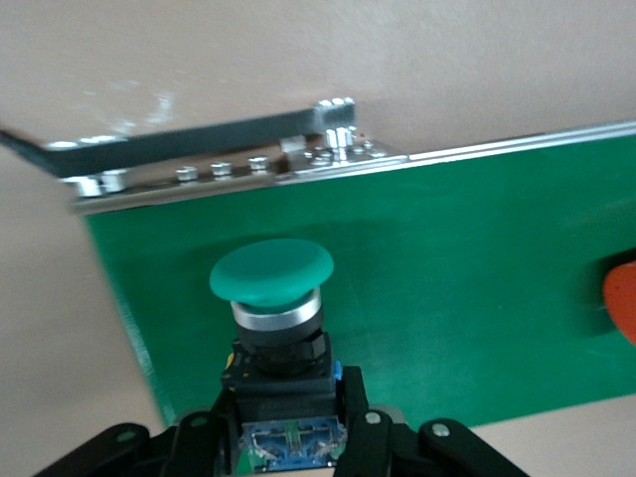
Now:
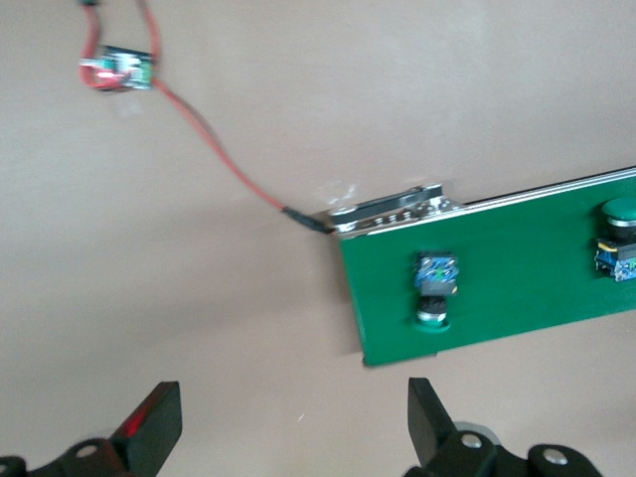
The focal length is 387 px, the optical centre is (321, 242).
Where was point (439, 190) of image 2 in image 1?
[350, 113]
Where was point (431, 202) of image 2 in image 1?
[330, 139]
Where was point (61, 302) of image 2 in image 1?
out of view
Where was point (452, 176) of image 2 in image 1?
[385, 93]
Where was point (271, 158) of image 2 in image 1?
out of view
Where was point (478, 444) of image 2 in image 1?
on the gripper
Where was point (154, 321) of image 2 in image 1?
out of view
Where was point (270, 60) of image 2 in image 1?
out of view
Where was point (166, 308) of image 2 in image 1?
out of view
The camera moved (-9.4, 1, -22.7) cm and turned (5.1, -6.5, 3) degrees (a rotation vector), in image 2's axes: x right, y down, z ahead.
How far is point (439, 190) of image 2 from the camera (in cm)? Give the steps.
Same point in image 1: (350, 113)
Lens distortion: small
With the camera's turn undone = (350, 113) rotated by (-5.1, 6.5, -3) degrees = (388, 146)
Disparity in x = 388 - 439 = -51 px
Pixels from centre = 388 - 321 = 67 px
Depth = (focal length * move right - pixels from centre * move ahead) / disparity = (387 * (-9.4) - 67 * (-22.7)) / (-51) = (-3637.8 - (-1520.9)) / (-51) = -2116.9 / (-51) = 41.5 cm
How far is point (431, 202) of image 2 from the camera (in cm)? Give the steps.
Same point in image 1: (330, 139)
Lens distortion: small
With the camera's turn undone = (330, 139) rotated by (-5.1, 6.5, -3) degrees = (369, 173)
Disparity in x = 369 - 431 = -62 px
Pixels from centre = 369 - 321 = 48 px
Depth = (focal length * move right - pixels from centre * move ahead) / disparity = (387 * (-9.4) - 48 * (-22.7)) / (-62) = (-3637.8 - (-1089.6)) / (-62) = -2548.2 / (-62) = 41.1 cm
